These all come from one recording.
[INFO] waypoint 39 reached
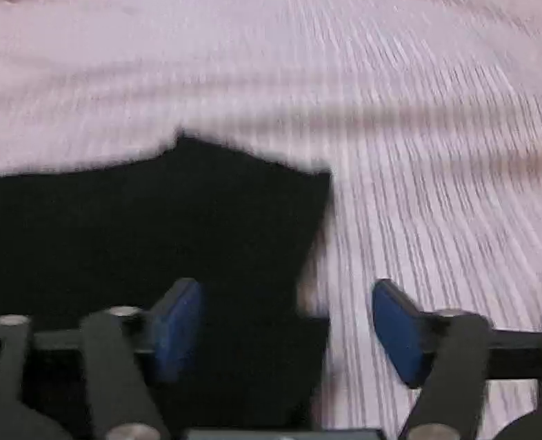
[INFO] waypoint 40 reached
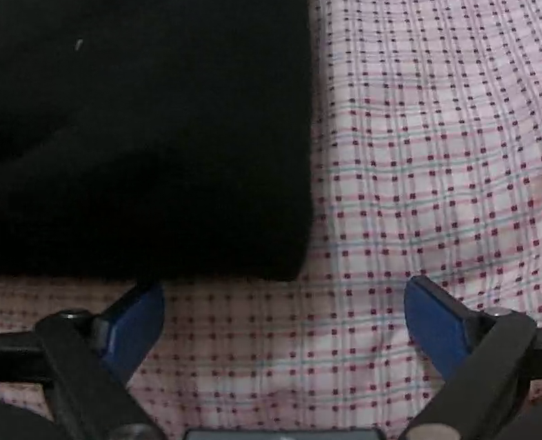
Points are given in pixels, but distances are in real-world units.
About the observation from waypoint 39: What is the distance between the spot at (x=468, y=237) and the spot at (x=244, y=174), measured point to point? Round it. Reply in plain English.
From the spot at (x=468, y=237) to the spot at (x=244, y=174) it is 15 centimetres.
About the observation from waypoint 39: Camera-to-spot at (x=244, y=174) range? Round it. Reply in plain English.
The distance between the lens and the spot at (x=244, y=174) is 33 centimetres.
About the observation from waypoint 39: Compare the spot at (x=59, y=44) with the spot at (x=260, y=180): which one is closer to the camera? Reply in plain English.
Measured from the camera, the closer of the spot at (x=59, y=44) and the spot at (x=260, y=180) is the spot at (x=260, y=180).
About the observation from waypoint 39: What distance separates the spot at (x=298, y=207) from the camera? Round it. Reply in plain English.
The spot at (x=298, y=207) sits 31 centimetres from the camera.
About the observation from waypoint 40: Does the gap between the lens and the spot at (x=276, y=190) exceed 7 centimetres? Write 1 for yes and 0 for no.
1
